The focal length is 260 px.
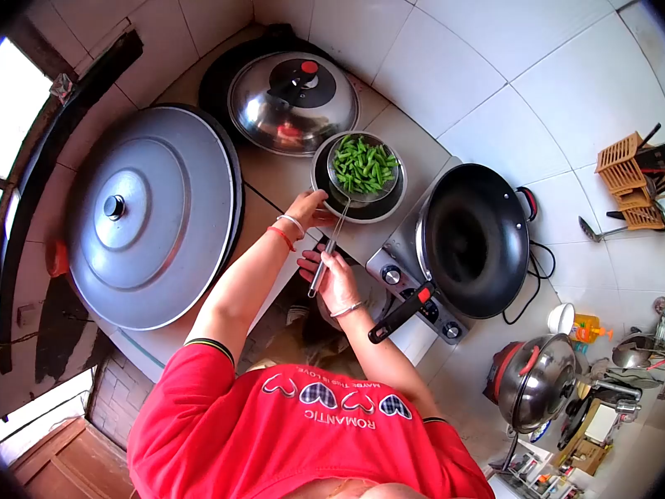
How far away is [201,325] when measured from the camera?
306mm

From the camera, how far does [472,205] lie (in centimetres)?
58.2

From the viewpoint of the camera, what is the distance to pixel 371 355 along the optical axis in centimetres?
42.2

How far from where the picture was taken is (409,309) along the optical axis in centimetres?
42.3

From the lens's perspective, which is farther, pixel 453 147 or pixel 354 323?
pixel 453 147

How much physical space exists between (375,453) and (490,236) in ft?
1.91

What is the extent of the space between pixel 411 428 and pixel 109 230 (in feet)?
2.13

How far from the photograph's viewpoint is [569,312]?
0.71 metres

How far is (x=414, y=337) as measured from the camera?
0.73 m

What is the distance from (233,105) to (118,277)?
48.3 centimetres

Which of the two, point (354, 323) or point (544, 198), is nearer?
point (354, 323)

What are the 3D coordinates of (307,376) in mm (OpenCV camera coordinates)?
(-35, 170, 313)

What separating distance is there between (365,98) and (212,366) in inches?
28.62

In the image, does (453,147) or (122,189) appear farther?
(453,147)

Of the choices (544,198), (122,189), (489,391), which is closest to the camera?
(122,189)

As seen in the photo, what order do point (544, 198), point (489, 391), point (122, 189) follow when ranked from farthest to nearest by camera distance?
point (489, 391) → point (544, 198) → point (122, 189)

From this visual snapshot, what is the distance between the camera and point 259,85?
1.646 ft

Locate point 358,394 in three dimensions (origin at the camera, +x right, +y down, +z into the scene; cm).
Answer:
(3.4, 19.4, 30.1)

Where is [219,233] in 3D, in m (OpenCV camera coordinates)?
(-0.222, -0.031, 0.470)

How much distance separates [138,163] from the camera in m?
0.42

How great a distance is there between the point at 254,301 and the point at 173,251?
214mm

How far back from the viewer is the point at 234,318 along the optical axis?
361mm

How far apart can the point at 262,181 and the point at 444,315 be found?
0.56m
